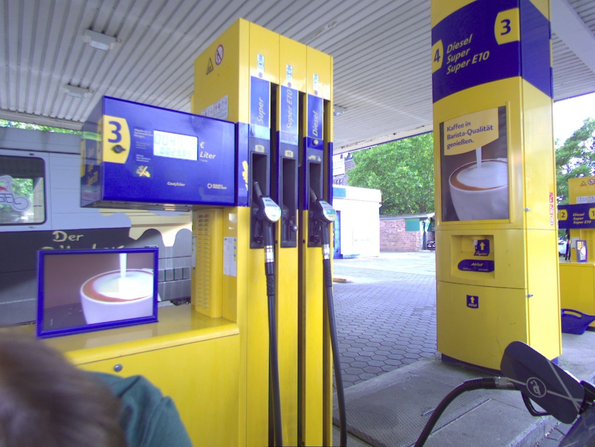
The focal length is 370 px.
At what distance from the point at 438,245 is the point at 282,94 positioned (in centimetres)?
281

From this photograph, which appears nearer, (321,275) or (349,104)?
(349,104)

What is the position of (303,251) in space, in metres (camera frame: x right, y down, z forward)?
(0.18, 0.78, 10.58)

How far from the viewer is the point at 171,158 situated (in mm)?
1259

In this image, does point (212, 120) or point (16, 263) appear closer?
point (212, 120)

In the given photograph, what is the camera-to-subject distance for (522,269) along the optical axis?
16672 mm

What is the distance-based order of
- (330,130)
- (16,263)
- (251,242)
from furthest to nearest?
(251,242) → (16,263) → (330,130)

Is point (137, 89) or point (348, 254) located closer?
point (137, 89)

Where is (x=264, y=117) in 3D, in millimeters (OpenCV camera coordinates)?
(-166, -510, 1854)

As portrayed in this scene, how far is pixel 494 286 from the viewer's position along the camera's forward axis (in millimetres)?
10891

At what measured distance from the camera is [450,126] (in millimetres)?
3634

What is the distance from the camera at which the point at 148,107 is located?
4.07ft

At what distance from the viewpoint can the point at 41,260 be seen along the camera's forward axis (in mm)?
4412

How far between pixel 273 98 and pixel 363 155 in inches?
1544

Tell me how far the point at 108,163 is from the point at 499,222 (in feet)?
10.4

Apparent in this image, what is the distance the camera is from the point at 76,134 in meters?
4.78

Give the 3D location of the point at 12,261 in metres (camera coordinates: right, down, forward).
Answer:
(-3.20, 0.41, 4.23)

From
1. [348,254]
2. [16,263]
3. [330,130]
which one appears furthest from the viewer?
[348,254]

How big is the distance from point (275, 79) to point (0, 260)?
4313 mm

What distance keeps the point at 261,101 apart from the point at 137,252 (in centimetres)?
401

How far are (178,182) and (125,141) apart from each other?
302 mm

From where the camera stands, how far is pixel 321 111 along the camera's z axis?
1943 millimetres

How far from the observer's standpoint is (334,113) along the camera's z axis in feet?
5.76
